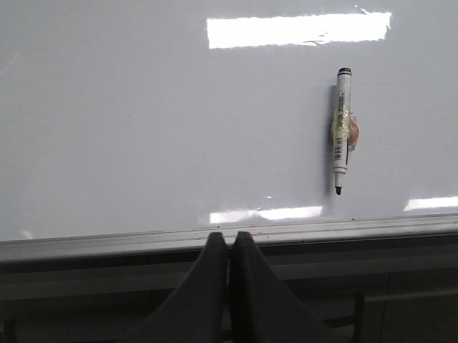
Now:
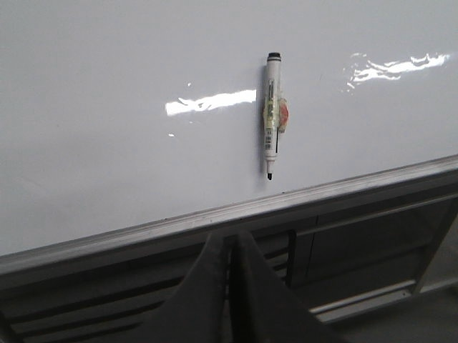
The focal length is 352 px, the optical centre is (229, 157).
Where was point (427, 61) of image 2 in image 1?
out of view
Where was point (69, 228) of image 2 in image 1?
[114, 219]
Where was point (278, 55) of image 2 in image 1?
[349, 70]
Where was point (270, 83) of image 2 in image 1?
[341, 94]
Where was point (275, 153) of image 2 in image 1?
[345, 165]
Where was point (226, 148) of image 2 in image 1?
[289, 160]
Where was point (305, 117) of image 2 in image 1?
[377, 140]
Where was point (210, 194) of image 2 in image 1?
[269, 207]
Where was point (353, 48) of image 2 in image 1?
[426, 80]
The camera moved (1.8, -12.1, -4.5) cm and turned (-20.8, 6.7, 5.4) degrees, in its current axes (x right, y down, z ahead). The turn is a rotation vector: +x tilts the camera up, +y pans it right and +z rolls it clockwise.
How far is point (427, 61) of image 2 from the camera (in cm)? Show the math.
Match in image 1: out of view, so can't triangulate
Estimated depth: about 42.7 cm
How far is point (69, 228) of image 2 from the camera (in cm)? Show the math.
Match in image 1: (114, 219)
Lens distortion: small
With the camera's turn undone = (114, 219) rotated by (20.8, -6.7, -5.4) degrees = (67, 103)
Parallax in y = 103 - 228 = -125 px
Pixels from centre = 103 - 157 = -54 px
Depth = (focal length * move down - pixels from centre * move ahead) / parallax = (352 * (-12.1) - (-54) * (-4.5)) / (-125) = (-4259.2 - 243) / (-125) = -4502.2 / (-125) = 36.0 cm
